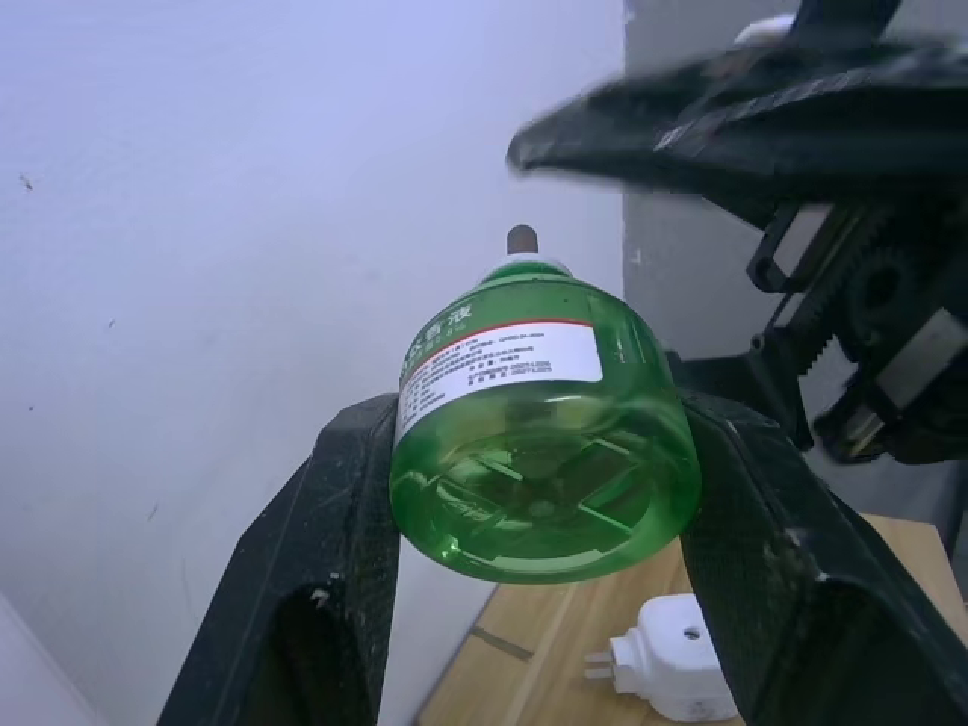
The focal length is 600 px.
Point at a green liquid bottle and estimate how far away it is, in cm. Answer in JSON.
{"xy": [542, 439], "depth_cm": 7.0}
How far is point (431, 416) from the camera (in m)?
0.07
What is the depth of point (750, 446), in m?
0.07
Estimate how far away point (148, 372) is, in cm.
19.7
